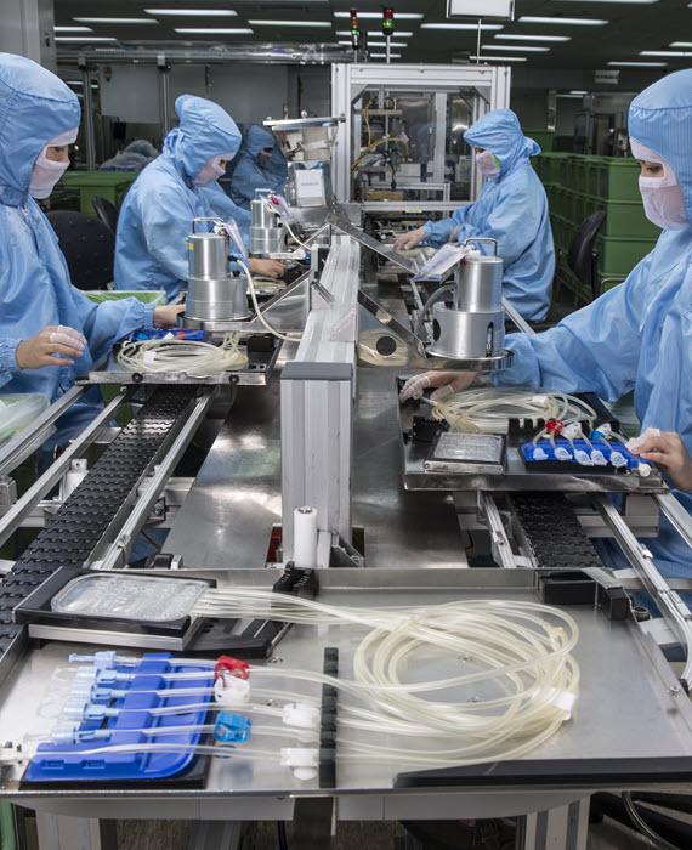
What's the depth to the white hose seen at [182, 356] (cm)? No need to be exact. 246 centimeters
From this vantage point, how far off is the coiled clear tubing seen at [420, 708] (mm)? 1396 millimeters
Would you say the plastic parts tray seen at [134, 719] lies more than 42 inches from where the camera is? Yes
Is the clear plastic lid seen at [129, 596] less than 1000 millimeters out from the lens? No
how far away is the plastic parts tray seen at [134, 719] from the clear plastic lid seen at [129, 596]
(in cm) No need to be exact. 21 centimeters
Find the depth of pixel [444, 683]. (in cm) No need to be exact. 143 centimeters
